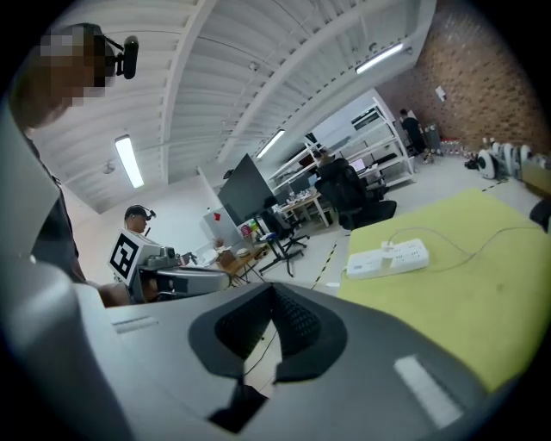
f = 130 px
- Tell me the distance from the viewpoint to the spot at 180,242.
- About 243.4 cm.
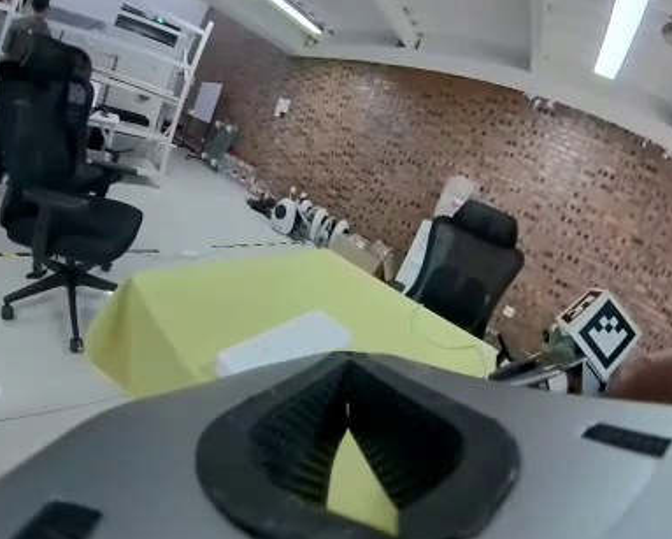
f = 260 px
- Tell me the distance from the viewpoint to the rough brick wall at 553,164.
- About 187.4 cm.
